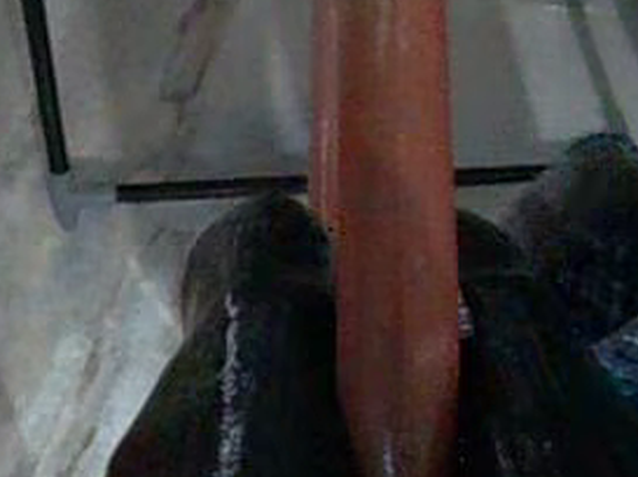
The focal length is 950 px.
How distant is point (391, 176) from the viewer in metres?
0.063

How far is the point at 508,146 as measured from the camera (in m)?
0.904

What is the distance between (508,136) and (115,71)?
38.2 centimetres

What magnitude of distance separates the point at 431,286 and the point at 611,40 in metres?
0.969

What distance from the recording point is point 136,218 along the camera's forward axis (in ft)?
2.778

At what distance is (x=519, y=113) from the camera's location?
0.920m

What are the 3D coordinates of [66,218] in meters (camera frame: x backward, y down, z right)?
(-0.834, -0.018, -0.224)

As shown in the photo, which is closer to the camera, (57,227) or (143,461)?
(143,461)

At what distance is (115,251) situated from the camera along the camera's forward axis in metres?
0.831

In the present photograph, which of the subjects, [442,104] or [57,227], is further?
[57,227]

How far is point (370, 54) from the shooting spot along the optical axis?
64 mm

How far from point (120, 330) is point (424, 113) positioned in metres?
0.762

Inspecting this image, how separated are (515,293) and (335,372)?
1.4 cm

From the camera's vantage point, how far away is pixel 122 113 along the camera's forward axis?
890mm

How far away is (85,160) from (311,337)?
83.2 cm

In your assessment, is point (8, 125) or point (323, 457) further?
point (8, 125)

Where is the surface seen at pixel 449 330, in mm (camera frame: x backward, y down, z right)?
(-63, 6, 9)

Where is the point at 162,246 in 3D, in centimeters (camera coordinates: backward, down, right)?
(-83.7, 0.7, -13.9)

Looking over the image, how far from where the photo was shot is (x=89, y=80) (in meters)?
0.902

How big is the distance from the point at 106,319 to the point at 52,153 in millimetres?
147

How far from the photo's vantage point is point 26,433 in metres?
0.756
